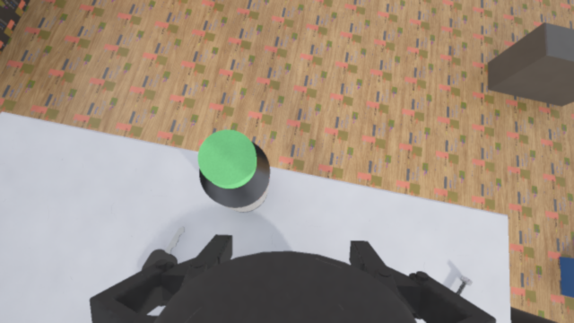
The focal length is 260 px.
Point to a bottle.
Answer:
(232, 169)

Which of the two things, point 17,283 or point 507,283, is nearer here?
point 17,283

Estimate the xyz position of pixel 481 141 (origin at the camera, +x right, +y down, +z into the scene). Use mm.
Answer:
(947, -98, 1251)

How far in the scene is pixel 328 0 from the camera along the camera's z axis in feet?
4.492

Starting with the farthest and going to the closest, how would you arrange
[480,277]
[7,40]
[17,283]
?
[7,40]
[480,277]
[17,283]

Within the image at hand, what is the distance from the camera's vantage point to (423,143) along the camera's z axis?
1.222 m

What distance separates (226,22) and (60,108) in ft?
2.746

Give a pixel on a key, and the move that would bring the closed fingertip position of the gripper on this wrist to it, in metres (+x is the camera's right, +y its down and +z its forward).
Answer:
[164,253], offset (-0.113, 0.037, 0.094)

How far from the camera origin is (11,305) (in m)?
0.216

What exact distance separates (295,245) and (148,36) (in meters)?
1.367

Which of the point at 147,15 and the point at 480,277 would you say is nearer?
the point at 480,277

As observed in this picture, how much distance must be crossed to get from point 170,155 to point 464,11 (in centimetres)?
181.8

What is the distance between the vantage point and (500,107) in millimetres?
1306

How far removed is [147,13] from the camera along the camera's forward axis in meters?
1.255

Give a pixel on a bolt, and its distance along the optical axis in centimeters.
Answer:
(464, 283), 24.7 centimeters

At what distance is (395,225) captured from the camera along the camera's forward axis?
260mm

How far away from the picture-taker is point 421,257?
0.837 ft

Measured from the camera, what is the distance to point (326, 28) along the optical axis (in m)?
1.327

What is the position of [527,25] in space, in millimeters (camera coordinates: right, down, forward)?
(1362, -768, 1450)

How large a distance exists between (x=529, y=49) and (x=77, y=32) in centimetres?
204.9
